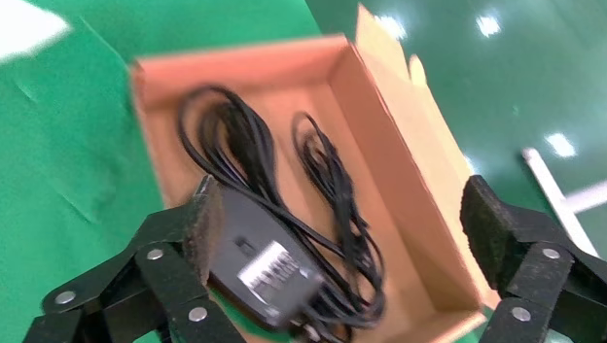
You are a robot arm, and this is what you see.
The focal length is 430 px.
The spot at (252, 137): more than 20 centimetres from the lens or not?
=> yep
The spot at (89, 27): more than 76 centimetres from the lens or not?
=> nope
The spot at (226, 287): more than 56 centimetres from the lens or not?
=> nope
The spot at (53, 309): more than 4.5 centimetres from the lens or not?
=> yep
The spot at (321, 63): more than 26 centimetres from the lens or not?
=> yep
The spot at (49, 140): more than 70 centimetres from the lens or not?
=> nope
